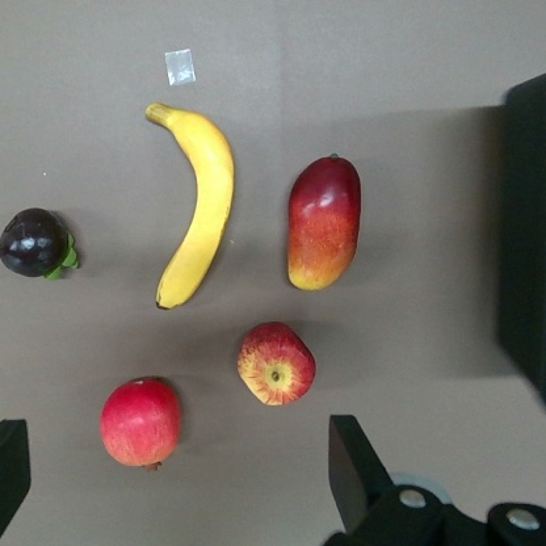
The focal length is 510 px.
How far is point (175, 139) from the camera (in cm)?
47.6
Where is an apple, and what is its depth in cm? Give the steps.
Position in the image: (276, 362)
Edges: (250, 331), (299, 396)
Size in pixels = sqrt((299 - 250)^2 + (396 - 331)^2) = 81 px
True size ≈ 7.2 cm
Distance from the camera = focal length * true size / size in pixels = 510 * 7.2 / 81 = 45.3 cm
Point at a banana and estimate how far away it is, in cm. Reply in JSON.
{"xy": [202, 142], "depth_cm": 44.5}
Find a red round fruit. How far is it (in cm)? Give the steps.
Position in the image: (141, 414)
Edges: (140, 379), (140, 465)
Size in pixels = 465 - 379 = 86 px
True size ≈ 7.6 cm
Distance from the camera = focal length * true size / size in pixels = 510 * 7.6 / 86 = 45.1 cm
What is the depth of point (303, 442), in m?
0.53
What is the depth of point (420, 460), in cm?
52.4
